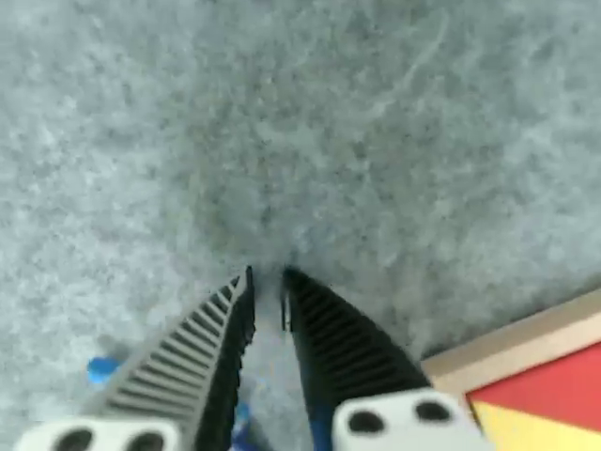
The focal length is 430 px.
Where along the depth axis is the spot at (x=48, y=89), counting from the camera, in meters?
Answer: 0.10
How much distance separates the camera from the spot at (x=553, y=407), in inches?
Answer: 5
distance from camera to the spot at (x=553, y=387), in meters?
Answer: 0.12
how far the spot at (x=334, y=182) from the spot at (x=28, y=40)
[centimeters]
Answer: 8
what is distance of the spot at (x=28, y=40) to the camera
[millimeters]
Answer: 96
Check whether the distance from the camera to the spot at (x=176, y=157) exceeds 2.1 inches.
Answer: yes
